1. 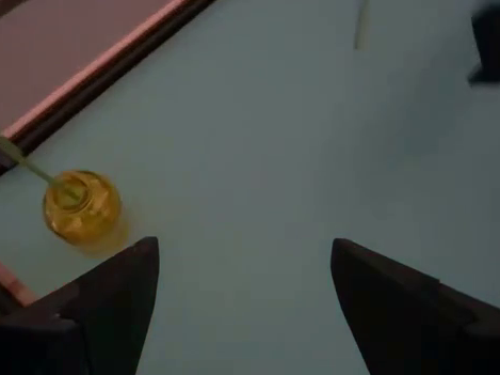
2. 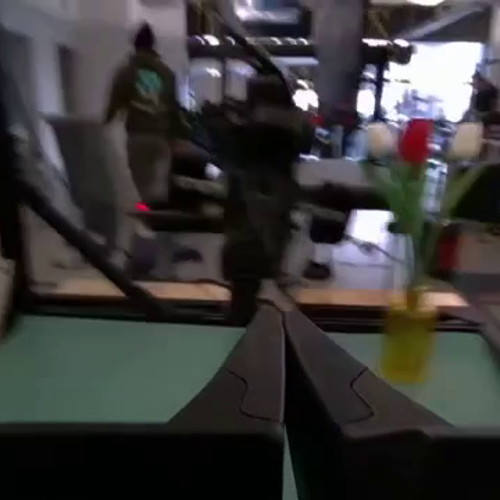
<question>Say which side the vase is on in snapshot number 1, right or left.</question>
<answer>Left</answer>
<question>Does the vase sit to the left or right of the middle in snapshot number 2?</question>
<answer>Right</answer>
